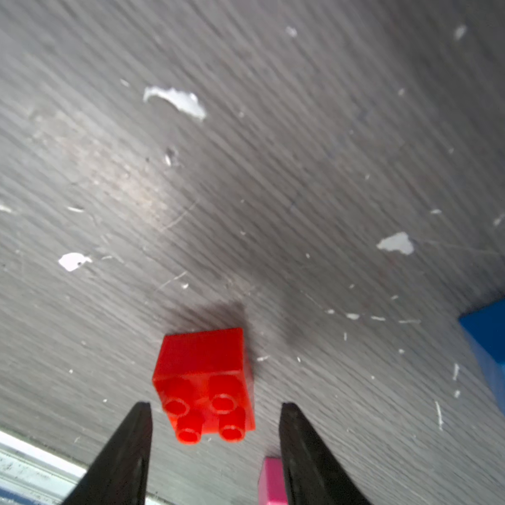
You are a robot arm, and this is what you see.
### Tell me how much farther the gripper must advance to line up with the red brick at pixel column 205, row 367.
About 7 millimetres, forward only.

